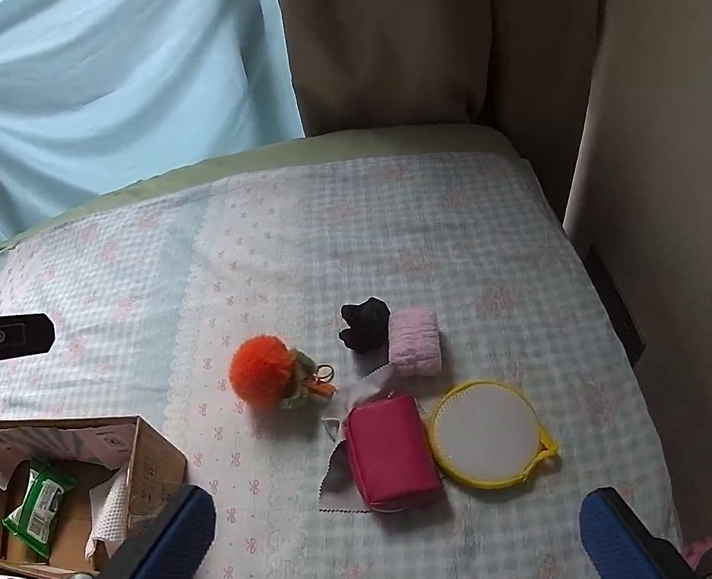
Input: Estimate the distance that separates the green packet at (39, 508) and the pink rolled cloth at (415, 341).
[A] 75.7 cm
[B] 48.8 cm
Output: B
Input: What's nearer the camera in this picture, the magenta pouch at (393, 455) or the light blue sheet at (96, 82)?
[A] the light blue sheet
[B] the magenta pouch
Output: B
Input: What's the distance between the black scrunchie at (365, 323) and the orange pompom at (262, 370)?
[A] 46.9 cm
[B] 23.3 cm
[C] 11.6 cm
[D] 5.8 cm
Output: C
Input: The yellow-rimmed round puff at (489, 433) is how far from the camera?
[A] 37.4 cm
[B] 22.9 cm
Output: A
